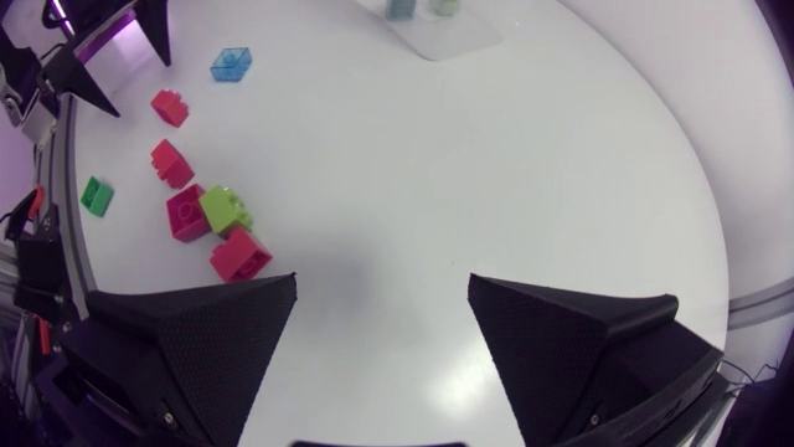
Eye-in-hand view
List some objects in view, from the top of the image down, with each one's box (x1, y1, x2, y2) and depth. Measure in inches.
- clear plastic tray: [355, 0, 502, 61], 11.1 in
- translucent blue toy brick: [211, 47, 252, 82], 8.9 in
- red toy brick: [151, 91, 189, 128], 7.6 in
- red toy brick: [151, 139, 194, 189], 6.8 in
- red toy brick: [166, 184, 211, 242], 6.7 in
- lime green toy brick: [198, 186, 252, 237], 6.4 in
- red toy brick: [210, 227, 272, 282], 6.1 in

